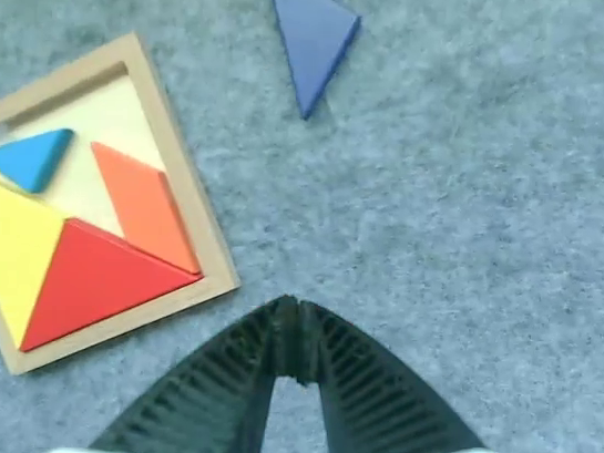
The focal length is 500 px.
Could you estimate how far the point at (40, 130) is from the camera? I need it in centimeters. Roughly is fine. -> About 24 cm.
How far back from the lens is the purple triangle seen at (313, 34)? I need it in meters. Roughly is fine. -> Roughly 0.21 m from the viewpoint.
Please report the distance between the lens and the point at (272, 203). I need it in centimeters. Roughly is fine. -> It's 23 cm away.
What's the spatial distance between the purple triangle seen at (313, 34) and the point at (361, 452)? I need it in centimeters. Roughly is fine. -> About 17 cm.
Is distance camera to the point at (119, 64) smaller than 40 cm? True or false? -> True.
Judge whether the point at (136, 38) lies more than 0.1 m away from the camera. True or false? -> True.
